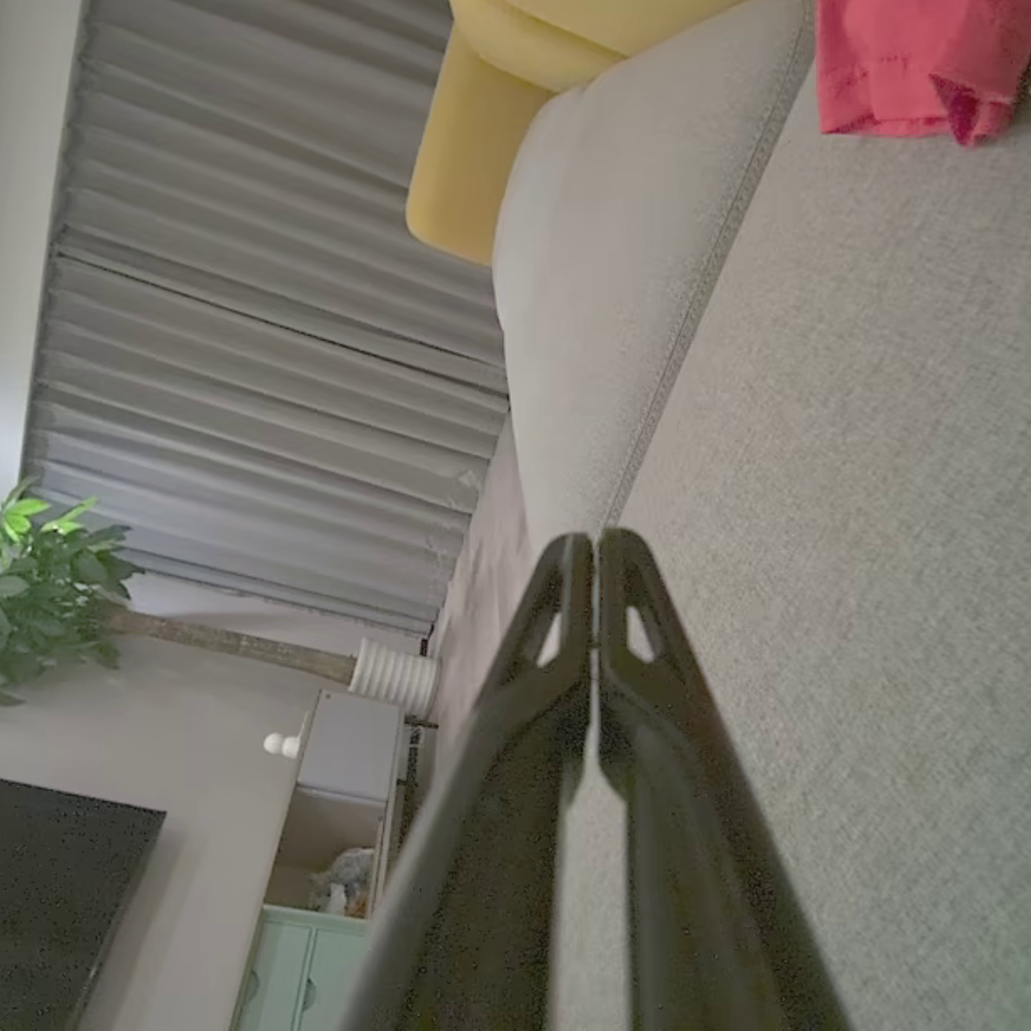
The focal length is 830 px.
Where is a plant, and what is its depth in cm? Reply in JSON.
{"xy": [29, 588], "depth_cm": 305.3}
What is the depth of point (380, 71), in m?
3.341
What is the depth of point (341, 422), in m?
3.877
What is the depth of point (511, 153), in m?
2.660
